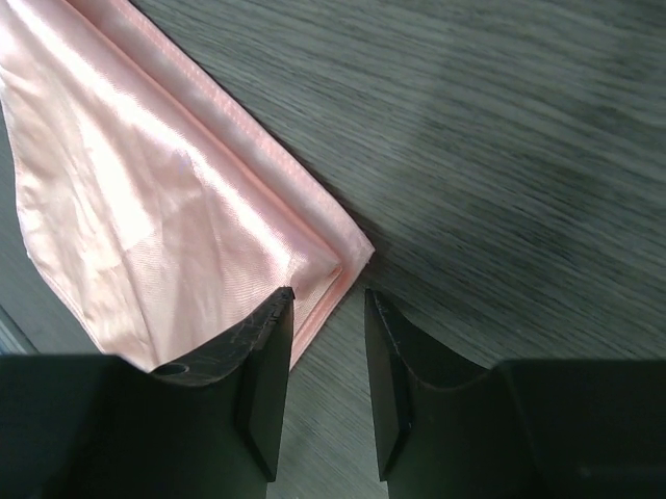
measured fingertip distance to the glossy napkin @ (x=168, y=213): 11 cm.
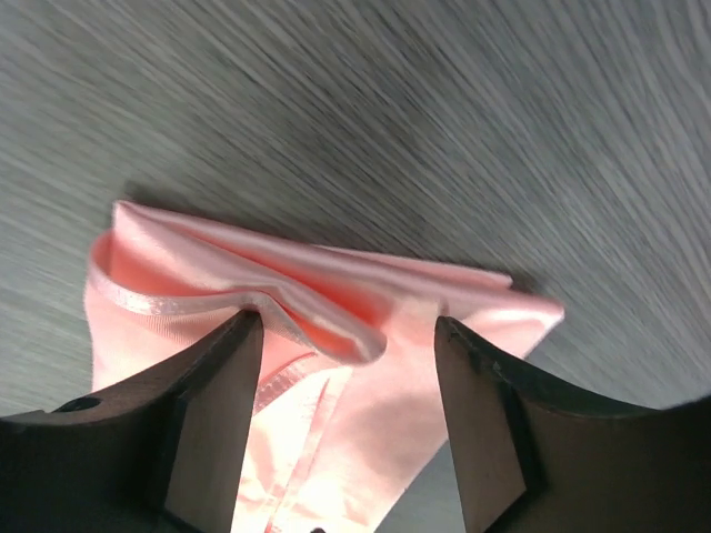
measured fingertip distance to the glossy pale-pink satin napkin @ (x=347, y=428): 9 cm.
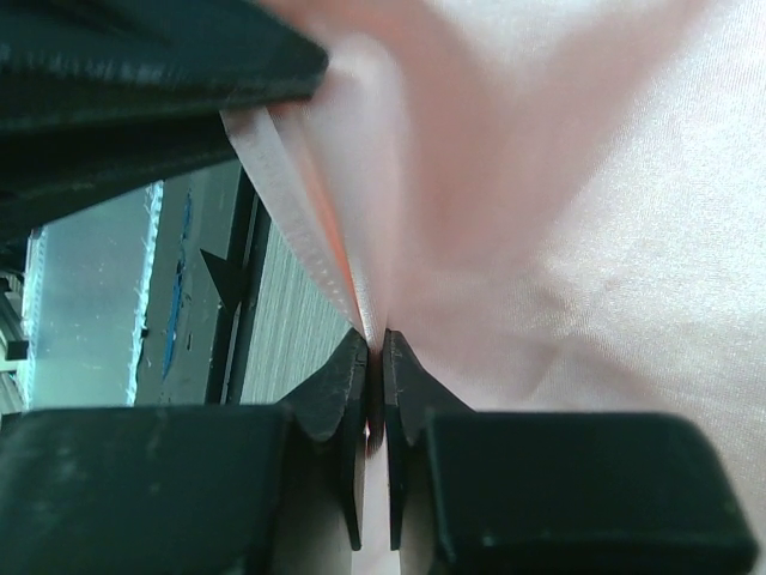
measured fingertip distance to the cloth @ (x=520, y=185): 7 cm.
